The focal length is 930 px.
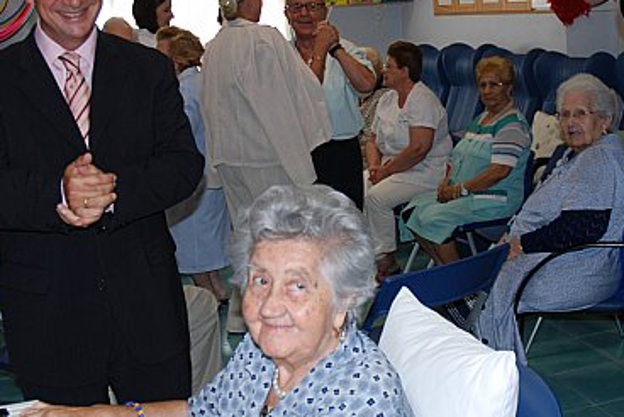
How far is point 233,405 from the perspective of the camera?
1.62m

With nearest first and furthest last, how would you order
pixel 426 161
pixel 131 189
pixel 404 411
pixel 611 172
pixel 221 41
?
pixel 404 411
pixel 131 189
pixel 611 172
pixel 221 41
pixel 426 161

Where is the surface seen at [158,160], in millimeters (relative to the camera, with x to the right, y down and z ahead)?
(-327, -103, 1990)

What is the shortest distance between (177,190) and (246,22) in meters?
1.90

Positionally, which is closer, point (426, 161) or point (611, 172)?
point (611, 172)

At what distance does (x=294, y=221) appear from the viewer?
1.51 meters

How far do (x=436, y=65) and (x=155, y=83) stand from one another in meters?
4.89

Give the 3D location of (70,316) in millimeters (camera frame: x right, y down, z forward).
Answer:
(-509, 226, 1975)

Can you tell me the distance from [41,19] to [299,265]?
866 millimetres

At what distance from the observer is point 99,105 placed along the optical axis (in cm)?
198

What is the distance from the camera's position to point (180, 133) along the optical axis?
82.6 inches

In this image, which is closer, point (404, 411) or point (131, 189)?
point (404, 411)

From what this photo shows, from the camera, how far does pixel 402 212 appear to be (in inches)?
176

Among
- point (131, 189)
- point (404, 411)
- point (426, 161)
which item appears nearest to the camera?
point (404, 411)

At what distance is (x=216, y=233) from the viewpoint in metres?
4.22

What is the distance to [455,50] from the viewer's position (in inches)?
255

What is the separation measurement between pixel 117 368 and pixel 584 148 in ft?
6.44

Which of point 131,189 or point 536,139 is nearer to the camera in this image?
point 131,189

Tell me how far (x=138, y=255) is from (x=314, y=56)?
223 centimetres

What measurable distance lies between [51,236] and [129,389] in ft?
1.26

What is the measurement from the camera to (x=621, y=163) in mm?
3132

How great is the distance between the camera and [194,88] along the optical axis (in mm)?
4052

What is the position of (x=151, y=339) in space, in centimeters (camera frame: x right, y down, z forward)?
(-35, 29, 204)
